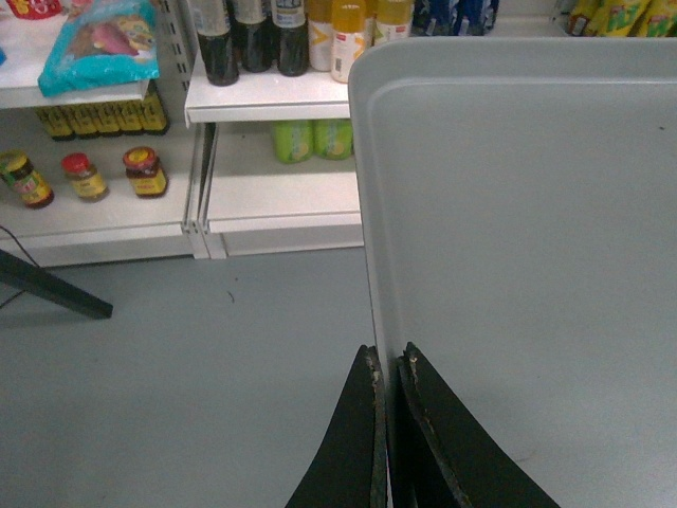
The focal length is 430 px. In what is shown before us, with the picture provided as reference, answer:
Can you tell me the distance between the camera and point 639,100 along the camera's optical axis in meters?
0.180

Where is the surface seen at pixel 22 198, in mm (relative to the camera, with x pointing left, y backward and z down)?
(734, -960, -145)

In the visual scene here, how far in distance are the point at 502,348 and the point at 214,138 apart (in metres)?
1.193

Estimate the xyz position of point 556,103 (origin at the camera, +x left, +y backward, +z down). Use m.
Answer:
(-0.087, -0.175, -0.066)

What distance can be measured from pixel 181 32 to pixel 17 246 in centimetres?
62.9

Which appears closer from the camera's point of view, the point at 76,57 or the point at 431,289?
the point at 431,289

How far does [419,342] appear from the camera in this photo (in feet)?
0.359

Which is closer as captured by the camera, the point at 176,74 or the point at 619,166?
the point at 619,166

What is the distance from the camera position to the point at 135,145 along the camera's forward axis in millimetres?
1137

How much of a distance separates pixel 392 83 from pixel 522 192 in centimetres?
6.7

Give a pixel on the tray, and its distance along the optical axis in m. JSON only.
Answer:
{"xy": [529, 242], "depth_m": 0.132}

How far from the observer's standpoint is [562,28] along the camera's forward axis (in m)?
1.078

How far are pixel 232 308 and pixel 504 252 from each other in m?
0.981

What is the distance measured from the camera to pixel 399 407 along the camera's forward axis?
0.092 m

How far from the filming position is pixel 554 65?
0.578 feet

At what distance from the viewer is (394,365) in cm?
9.8

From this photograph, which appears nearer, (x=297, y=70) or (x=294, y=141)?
(x=297, y=70)

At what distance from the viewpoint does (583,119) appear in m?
0.171
